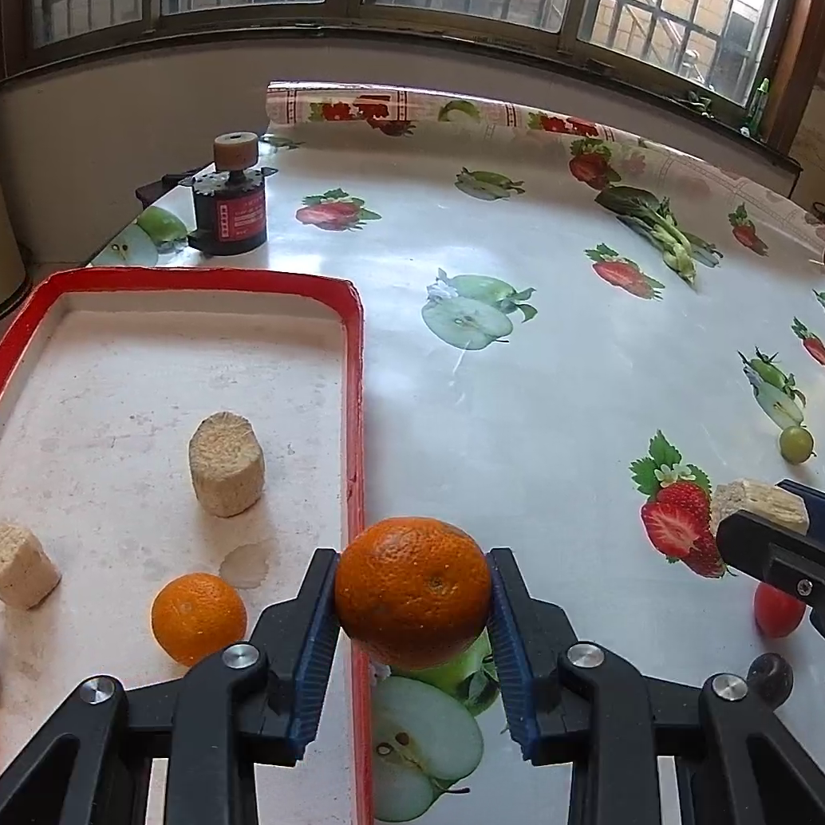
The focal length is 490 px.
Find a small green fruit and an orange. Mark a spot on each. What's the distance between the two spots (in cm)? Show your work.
Small green fruit: pixel (796, 443), depth ~ 26.9 cm
Orange: pixel (411, 583), depth ~ 9.8 cm
Gap across the image ~ 27.3 cm
Depth gap = 26.9 - 9.8 = 17.1 cm
Distance = sqrt(gap across the image**2 + depth gap**2) = sqrt(27.3**2 + 17.1**2) = 32.2 cm
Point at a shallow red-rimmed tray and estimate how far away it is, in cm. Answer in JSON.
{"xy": [100, 349], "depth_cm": 24.8}
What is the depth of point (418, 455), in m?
0.24
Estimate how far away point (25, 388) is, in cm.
22.1
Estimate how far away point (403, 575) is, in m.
0.10
